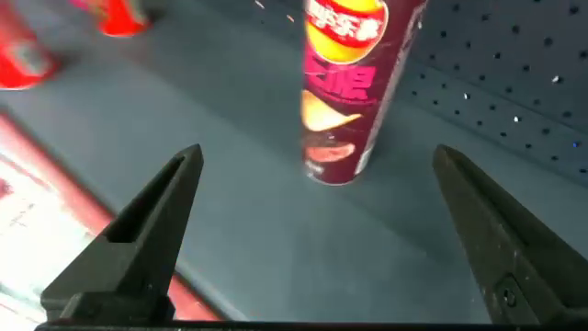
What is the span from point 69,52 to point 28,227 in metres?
0.23

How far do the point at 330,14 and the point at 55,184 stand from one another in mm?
280

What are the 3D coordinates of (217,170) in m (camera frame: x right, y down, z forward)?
(-0.071, 0.004, 0.284)

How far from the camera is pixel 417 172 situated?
0.29 m

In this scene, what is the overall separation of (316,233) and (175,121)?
0.19 meters

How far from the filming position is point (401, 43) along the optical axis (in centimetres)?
15.8

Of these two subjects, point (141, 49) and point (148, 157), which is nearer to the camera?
point (148, 157)

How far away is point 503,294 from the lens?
83 millimetres

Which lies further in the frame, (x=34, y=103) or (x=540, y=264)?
(x=34, y=103)

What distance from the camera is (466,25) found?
0.825 feet

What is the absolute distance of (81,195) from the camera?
268 mm

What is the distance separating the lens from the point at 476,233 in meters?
0.10

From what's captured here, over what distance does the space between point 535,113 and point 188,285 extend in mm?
317

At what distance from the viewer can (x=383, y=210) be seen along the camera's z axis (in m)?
0.27

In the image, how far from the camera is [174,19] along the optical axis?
42.6 cm

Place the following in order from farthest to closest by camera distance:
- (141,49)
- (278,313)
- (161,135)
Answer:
(141,49), (161,135), (278,313)

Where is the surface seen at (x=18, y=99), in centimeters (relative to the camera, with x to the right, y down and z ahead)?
(-29.2, -7.1, 32.3)

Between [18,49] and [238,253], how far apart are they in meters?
0.33

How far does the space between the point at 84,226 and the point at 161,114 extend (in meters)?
0.13

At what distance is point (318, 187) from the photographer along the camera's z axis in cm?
27.8

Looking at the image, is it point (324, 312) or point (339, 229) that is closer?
point (324, 312)

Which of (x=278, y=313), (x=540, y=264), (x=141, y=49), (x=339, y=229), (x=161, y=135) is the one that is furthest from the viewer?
(x=141, y=49)

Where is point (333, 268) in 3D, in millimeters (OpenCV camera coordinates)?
(32, 80, 238)
